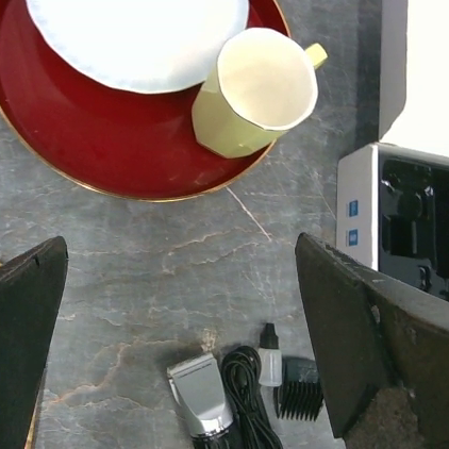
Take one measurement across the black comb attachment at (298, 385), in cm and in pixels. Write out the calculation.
True size ≈ 5.4 cm
Opposite edges: (296, 418), (301, 358)
Size in pixels = √((301 − 296)² + (418 − 358)²) = 60 px
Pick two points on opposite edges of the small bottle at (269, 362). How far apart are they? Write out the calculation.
True size ≈ 5.4 cm
Opposite edges: (268, 323), (270, 386)
Size in pixels = √((270 − 268)² + (386 − 323)²) = 63 px
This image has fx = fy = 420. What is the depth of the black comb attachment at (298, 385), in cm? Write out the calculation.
Distance from the camera = focal length × true size / size in pixels = 420 × 5.4 / 60 = 37.8 cm
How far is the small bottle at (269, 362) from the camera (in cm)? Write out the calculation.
Distance from the camera = focal length × true size / size in pixels = 420 × 5.4 / 63 = 36.0 cm
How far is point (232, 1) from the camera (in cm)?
40.8
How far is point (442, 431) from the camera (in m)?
0.07
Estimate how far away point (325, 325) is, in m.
0.12
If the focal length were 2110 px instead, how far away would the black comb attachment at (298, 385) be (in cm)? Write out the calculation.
Distance from the camera = focal length × true size / size in pixels = 2110 × 5.4 / 60 = 189.9 cm
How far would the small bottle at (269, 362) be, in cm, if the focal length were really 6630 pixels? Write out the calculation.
Distance from the camera = focal length × true size / size in pixels = 6630 × 5.4 / 63 = 568.3 cm
